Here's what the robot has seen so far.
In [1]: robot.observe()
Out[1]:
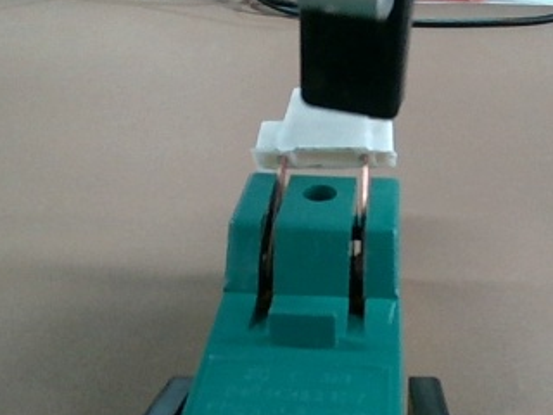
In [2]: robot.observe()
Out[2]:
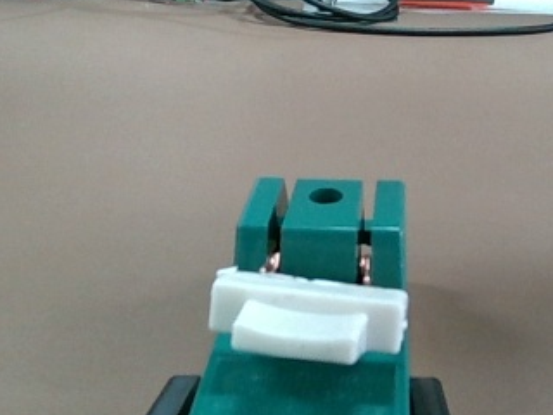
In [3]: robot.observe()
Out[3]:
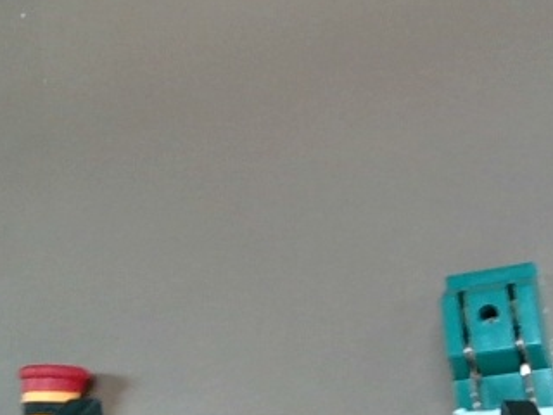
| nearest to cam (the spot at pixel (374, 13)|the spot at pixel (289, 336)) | The spot at pixel (289, 336) |
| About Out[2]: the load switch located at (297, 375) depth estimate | 0.141 meters |
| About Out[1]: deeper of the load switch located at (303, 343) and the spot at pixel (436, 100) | The spot at pixel (436, 100) |
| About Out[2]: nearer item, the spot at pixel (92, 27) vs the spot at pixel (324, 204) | The spot at pixel (324, 204) |
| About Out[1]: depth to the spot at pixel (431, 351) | 0.188 meters |
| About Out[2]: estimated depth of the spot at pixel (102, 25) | 0.537 meters |
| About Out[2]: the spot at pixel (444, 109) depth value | 0.357 meters |
